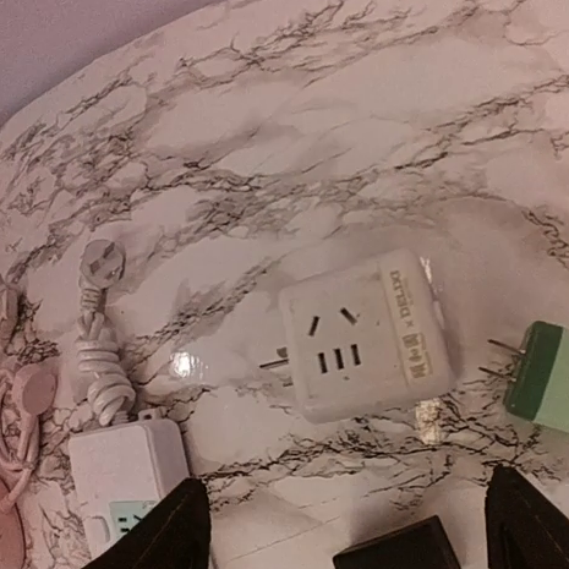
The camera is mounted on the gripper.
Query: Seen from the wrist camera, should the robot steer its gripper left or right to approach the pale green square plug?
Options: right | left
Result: right
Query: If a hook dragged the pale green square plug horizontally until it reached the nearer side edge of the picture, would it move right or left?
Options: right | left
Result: right
